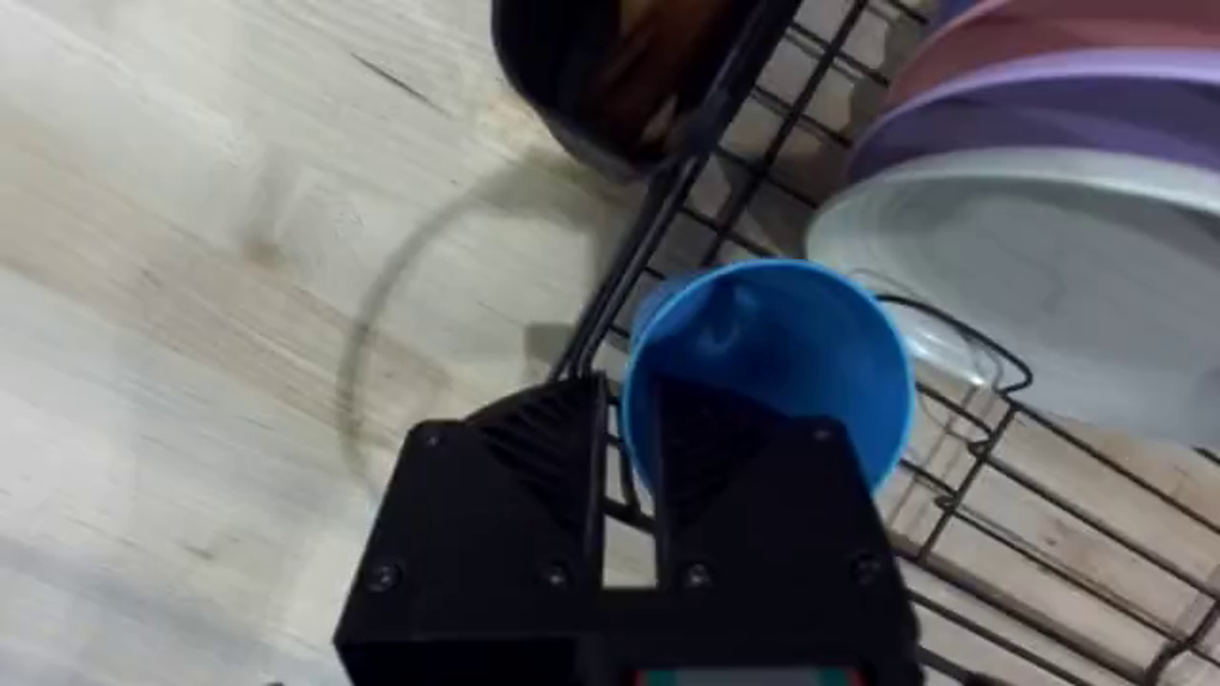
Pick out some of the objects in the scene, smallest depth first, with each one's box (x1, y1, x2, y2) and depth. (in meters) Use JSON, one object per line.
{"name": "purple plate", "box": [848, 50, 1220, 181], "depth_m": 0.156}
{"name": "wooden utensil", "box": [580, 0, 734, 149], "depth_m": 0.207}
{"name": "white plate", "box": [806, 149, 1220, 448], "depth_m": 0.218}
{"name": "black wire dish rack", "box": [553, 0, 1220, 686], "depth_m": 0.337}

